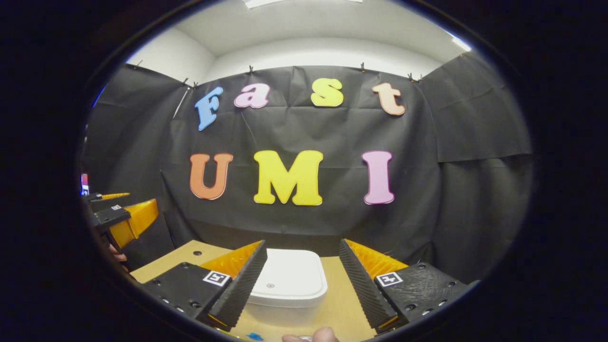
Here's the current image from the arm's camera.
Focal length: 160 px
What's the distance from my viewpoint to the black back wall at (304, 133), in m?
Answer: Around 0.779 m.
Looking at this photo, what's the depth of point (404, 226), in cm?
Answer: Point (404, 226) sits about 68.5 cm away.
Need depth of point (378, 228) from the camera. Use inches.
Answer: Close to 28.3 in.
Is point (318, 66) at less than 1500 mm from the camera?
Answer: yes
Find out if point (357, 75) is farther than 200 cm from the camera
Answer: no
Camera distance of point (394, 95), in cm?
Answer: It's roughly 71.3 cm from the lens.
